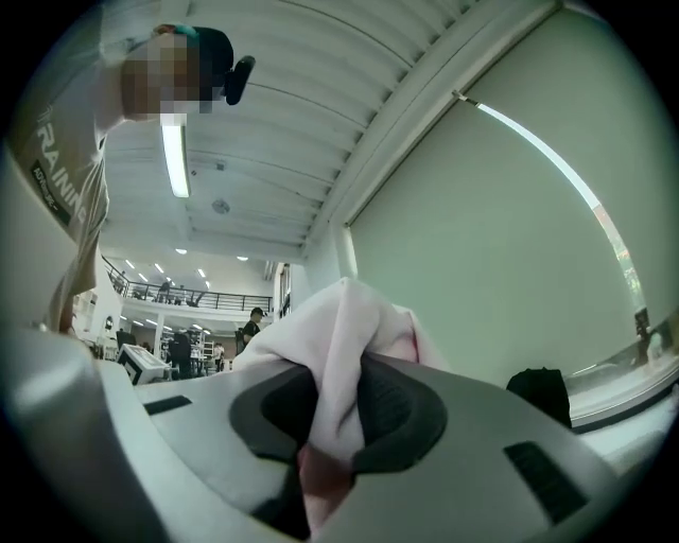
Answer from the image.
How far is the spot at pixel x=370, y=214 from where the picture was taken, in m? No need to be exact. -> The camera is 1.67 m from the spot at pixel x=370, y=214.
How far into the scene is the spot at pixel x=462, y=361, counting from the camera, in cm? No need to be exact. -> Depth: 72 cm.
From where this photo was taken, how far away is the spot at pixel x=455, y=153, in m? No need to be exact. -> Roughly 0.83 m from the viewpoint.
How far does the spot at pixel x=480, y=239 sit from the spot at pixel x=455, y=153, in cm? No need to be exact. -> Roughly 66 cm.
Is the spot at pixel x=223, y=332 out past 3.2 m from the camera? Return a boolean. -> true
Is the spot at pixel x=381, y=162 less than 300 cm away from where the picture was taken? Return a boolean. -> true
